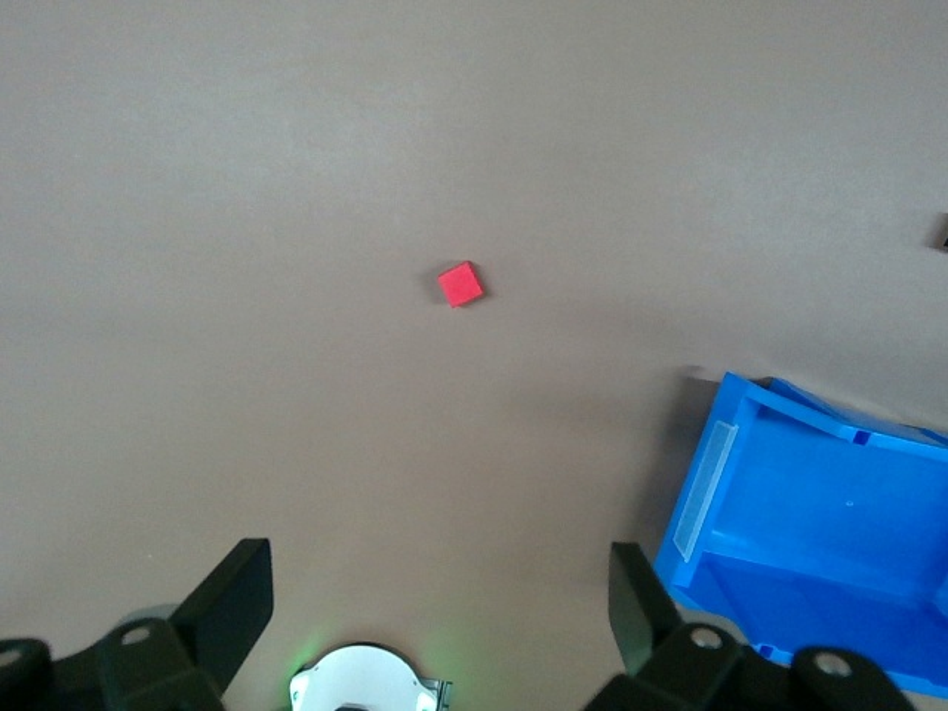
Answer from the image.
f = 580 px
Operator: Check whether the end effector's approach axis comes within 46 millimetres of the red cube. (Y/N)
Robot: N
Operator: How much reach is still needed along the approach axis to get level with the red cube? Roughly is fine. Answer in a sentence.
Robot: The forward distance from the fingertips along the gripper's pointing direction to the red cube is 431 millimetres.
